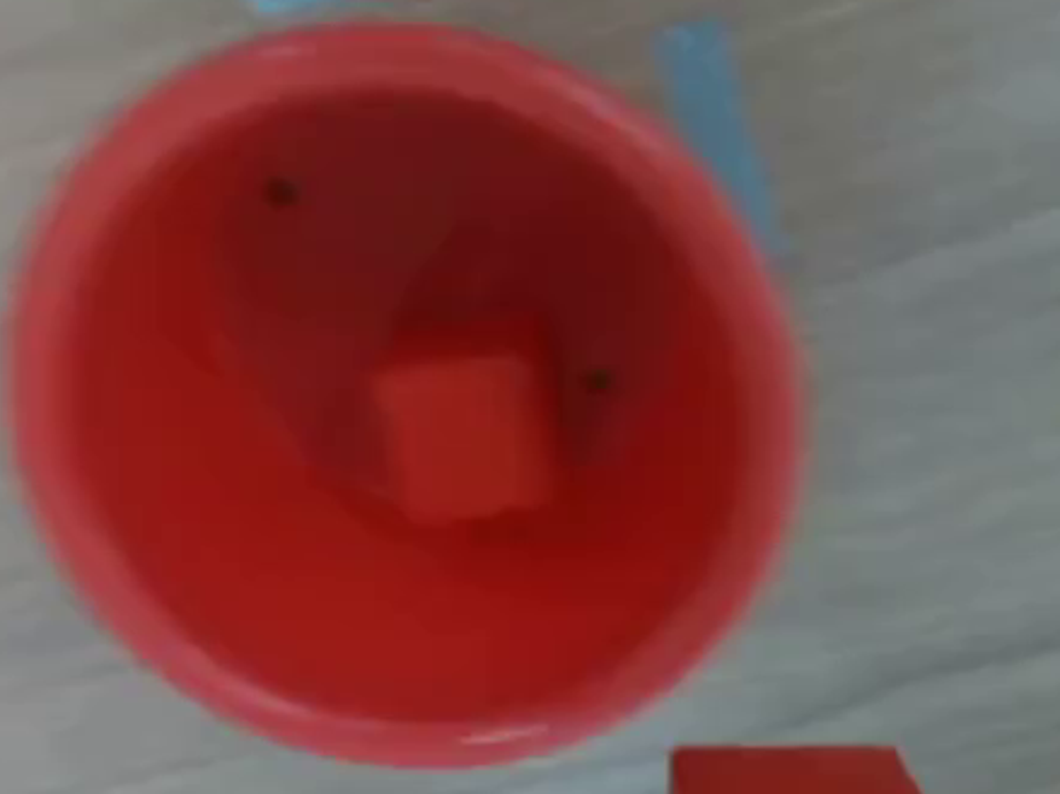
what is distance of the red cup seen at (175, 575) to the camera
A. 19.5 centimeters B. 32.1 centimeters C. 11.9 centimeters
A
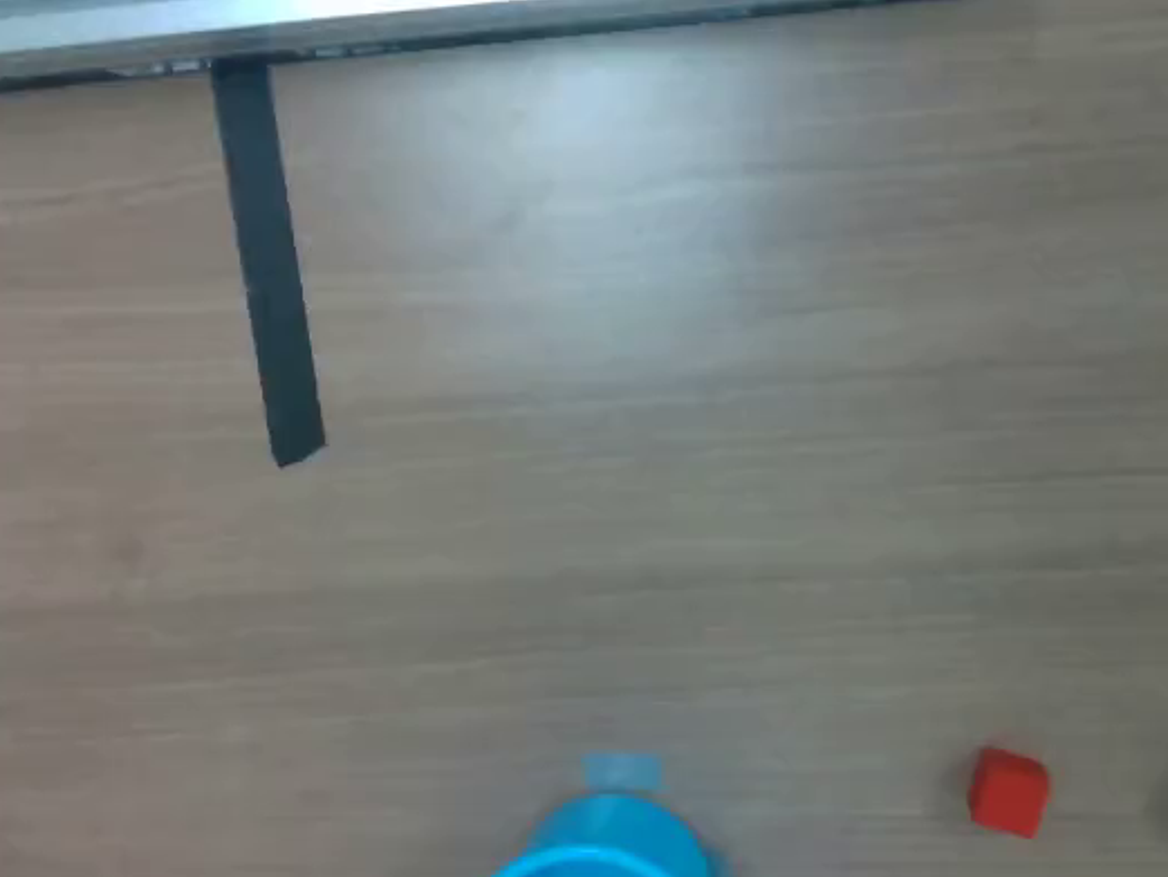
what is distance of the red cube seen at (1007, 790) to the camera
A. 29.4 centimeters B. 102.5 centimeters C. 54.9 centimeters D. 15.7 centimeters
C
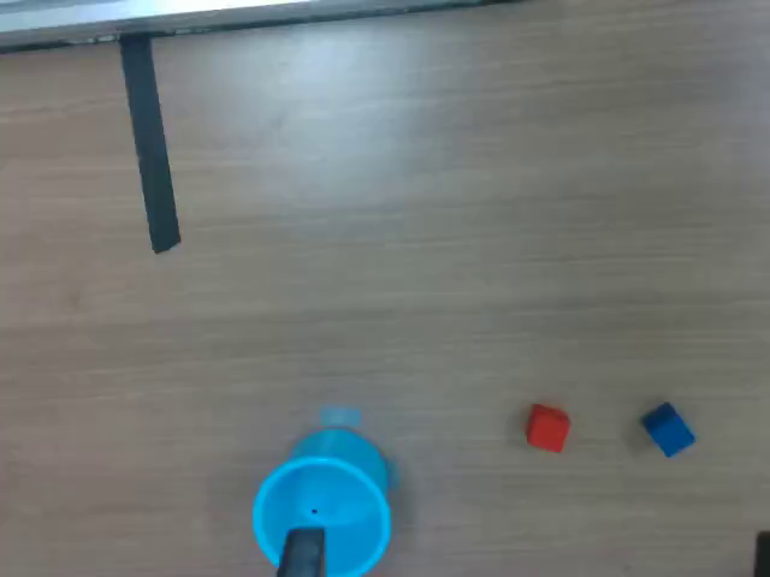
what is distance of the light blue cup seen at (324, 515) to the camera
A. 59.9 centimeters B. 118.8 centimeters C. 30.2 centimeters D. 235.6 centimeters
A
